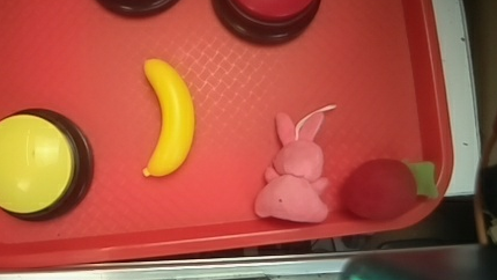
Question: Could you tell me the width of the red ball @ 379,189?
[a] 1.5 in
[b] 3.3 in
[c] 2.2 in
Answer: [c]

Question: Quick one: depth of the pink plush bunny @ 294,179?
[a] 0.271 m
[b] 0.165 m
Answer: [a]

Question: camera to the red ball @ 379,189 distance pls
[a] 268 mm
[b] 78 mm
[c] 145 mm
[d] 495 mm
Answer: [a]

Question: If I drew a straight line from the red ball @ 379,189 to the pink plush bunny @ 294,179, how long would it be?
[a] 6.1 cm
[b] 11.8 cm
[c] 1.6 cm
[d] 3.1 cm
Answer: [a]

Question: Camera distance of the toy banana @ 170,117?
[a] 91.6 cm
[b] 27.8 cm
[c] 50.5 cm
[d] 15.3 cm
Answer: [b]

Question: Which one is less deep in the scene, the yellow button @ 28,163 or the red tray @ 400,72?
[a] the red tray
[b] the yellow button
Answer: [b]

